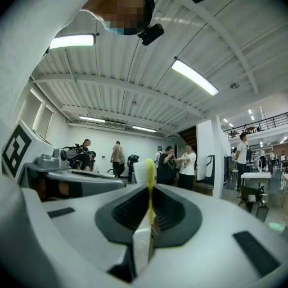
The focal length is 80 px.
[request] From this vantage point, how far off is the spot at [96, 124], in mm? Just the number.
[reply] 3114
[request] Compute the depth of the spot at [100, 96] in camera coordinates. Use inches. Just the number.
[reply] 73
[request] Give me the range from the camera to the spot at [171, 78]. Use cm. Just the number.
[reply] 138
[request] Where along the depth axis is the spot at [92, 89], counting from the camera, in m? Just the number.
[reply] 1.61
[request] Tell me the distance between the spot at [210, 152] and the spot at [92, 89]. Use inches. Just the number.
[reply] 149
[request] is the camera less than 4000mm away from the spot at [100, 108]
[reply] Yes.
